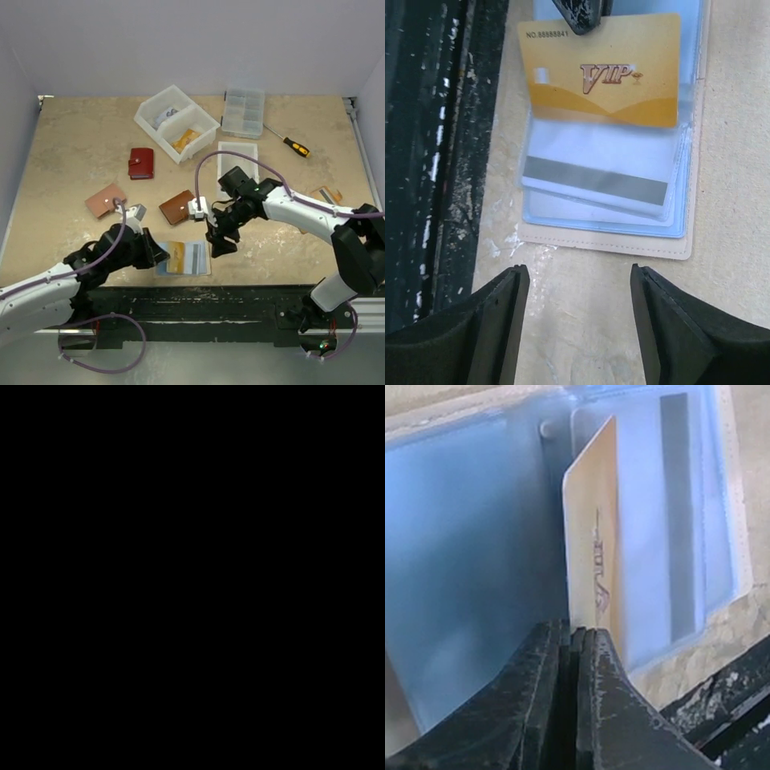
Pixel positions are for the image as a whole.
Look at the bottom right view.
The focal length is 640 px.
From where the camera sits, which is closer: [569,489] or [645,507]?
[569,489]

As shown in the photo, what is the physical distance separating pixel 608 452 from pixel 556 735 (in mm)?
76

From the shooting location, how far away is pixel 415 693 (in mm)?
164

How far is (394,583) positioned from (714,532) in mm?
122

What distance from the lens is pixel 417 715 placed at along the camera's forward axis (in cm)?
16.7

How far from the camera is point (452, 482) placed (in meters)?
0.160

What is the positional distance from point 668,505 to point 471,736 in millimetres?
143

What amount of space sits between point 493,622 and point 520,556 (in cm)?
2.0

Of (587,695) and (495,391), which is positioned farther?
(495,391)

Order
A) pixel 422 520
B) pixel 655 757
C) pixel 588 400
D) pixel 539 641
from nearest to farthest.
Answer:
pixel 655 757, pixel 539 641, pixel 422 520, pixel 588 400

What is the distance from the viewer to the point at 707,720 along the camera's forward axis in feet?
0.877

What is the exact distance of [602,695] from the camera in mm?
99

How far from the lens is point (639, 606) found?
0.695ft

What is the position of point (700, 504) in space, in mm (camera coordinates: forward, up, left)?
(222, 26, -44)

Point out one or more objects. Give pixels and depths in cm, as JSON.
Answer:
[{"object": "gold card", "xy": [596, 521], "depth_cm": 15.2}]

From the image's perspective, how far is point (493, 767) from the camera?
7.3 centimetres

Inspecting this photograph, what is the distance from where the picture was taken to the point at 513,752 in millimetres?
77

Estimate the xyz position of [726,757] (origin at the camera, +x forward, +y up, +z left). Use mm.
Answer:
(267, -74, -62)
